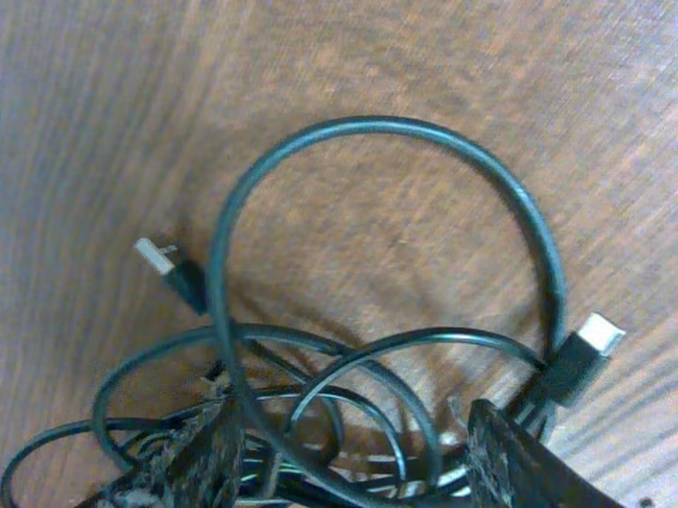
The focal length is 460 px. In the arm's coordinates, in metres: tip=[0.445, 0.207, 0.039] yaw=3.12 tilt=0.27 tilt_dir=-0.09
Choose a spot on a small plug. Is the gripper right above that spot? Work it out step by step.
Small plug: pixel (180, 270)
Spot straight below the gripper: (401, 309)
Error right in the image ≈ -0.068 m
Error up in the image ≈ 0.008 m
Image right, in the arm's axes = (cos(yaw), sin(yaw)) = (cos(3.12), sin(3.12)) = (-1.000, 0.022)
Image up, in the arm's axes = (-sin(yaw), cos(yaw)) = (-0.022, -1.000)
Move = error right × image right + error up × image up = -0.068 × (-1.000, 0.022) + 0.008 × (-0.022, -1.000) = (0.068, -0.009) m
Goal = tip + move = (0.445, 0.207) + (0.068, -0.009) = (0.513, 0.198) m
Distance to move = √(0.068² + (-0.009)²) = 0.069 m
Lined up (within 0.02 m)? 0.069 ≥ 0.02, so no
